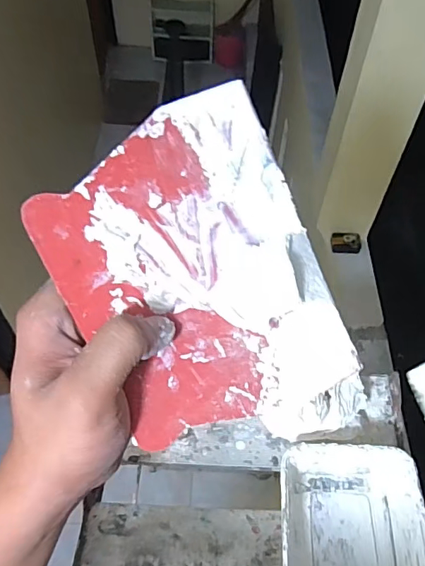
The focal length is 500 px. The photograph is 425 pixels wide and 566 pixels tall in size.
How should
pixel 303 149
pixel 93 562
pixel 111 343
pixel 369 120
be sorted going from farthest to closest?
pixel 303 149 > pixel 369 120 > pixel 93 562 > pixel 111 343

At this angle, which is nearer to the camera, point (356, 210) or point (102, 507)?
point (102, 507)

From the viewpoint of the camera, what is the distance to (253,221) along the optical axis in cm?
27.4

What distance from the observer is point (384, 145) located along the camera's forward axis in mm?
1446

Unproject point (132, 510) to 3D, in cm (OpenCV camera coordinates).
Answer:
(-7.1, 20.1, 43.2)

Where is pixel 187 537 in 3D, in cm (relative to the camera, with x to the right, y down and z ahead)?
(-2.2, 22.1, 42.0)

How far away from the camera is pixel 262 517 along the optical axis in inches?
17.09

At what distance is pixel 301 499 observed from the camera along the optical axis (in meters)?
0.436

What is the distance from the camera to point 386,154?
1469mm

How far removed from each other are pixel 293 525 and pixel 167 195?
0.319 metres

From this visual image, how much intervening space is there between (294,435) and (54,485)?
0.281 metres

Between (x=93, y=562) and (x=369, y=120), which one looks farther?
(x=369, y=120)

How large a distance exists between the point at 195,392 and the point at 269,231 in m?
0.095

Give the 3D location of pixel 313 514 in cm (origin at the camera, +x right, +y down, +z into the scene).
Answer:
(9.0, 20.7, 42.9)

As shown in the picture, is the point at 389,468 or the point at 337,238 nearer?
the point at 389,468

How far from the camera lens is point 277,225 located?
0.908 ft

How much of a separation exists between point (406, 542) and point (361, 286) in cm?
124.6

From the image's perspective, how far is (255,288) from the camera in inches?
10.64

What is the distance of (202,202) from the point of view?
0.873 feet

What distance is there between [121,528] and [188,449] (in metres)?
0.091

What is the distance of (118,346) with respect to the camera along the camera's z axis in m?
0.222

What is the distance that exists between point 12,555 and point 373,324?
1.390m

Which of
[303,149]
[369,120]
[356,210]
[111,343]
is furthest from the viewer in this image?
[303,149]
